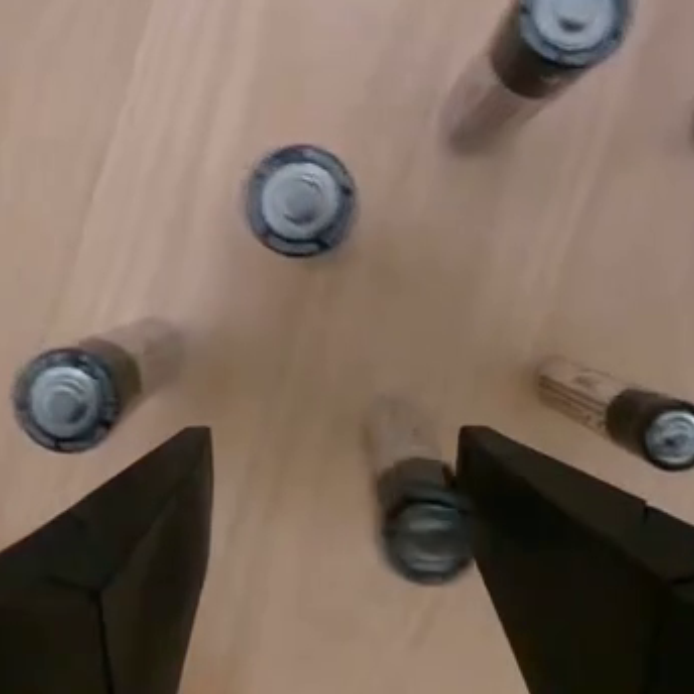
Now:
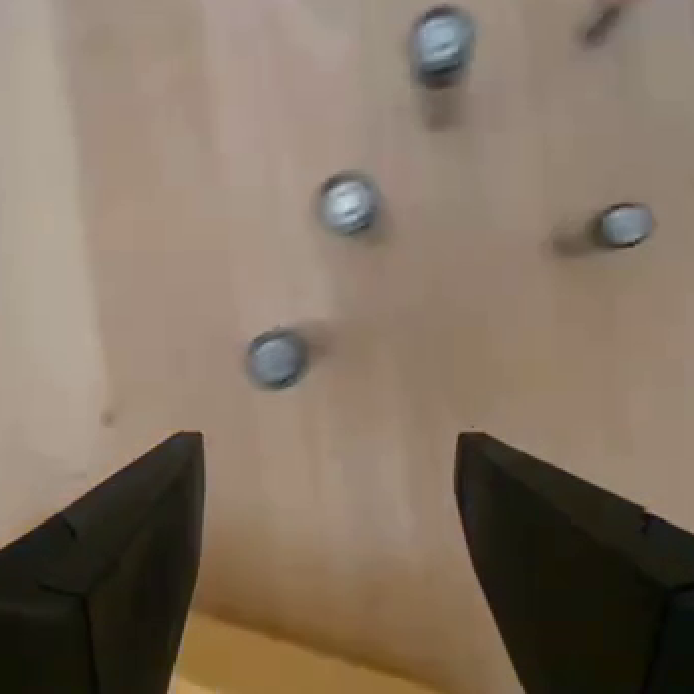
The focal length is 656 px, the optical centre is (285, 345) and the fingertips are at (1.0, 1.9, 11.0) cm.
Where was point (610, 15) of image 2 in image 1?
out of view
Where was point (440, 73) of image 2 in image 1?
[543, 68]
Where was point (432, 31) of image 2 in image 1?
out of view
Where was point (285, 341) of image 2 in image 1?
[92, 372]
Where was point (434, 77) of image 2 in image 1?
[530, 71]
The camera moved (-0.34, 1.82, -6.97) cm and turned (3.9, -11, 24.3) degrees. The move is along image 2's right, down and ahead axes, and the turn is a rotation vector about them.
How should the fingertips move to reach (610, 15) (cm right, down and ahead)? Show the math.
In image 1: out of view, so can't triangulate
Estimated depth ~ 17.7 cm
Right of the camera ~ 8.9 cm
Down from the camera ~ -9.0 cm
Offset = (right, down, depth) - fingertips = (8.9, -9.0, 17.7) - (1.0, 1.9, 11.0) = (7.9, -10.9, 6.7) cm
Between the fingers? no
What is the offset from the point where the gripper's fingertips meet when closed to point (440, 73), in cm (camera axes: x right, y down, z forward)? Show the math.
In image 1: (543, 68)
Lens distortion: small
With the camera's turn undone = (543, 68) rotated by (-3.9, 11, -24.3) degrees = (546, -13)
Parallax in x = 546 - 440 = 106 px
Pixels from centre = 546 - 285 = 261 px
Depth = (focal length * move right - pixels from centre * move ahead) / parallax = (656 * (-0.34) - 261 * (-6.97)) / 106 = (-223.04 - (-1819.17)) / 106 = 1596.13 / 106 = 15.1 cm
Right of the camera = (x - centre x) * depth / focal length = (440 - 285) * 15.1 / 656 = 3.6 cm
Down from the camera = (y - centre y) * depth / focal length = (73 - 345) * 15.1 / 656 = -6.3 cm
Offset = (right, down, depth) - fingertips = (3.6, -6.3, 15.1) - (1.0, 1.9, 11.0) = (2.6, -8.2, 4.1) cm
Between the fingers? no
